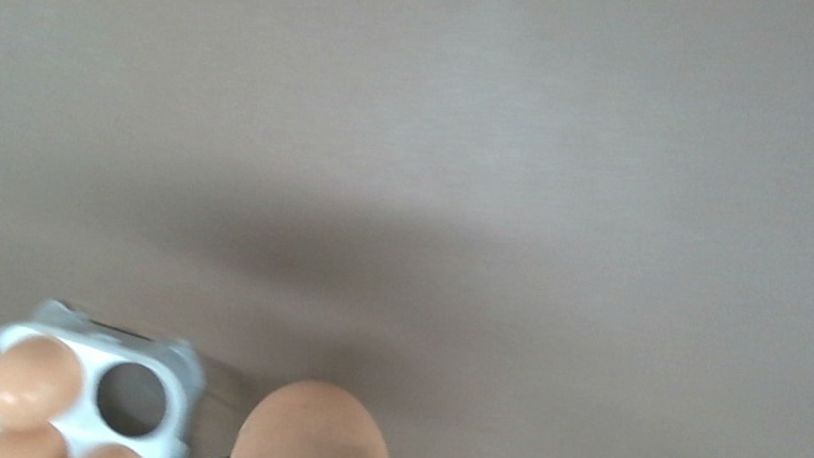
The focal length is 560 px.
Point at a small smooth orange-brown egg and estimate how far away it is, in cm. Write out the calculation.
Pixel: (34, 380)
Edge pixels: (9, 349), (49, 418)
Apparent size = sqrt((49 - 9)^2 + (418 - 349)^2) = 80 px
Physical size ≈ 3.8 cm
Depth = focal length * physical size / apparent size = 560 * 3.8 / 80 = 26.6 cm
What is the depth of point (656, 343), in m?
0.28
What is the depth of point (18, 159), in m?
0.29
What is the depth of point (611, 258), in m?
0.28
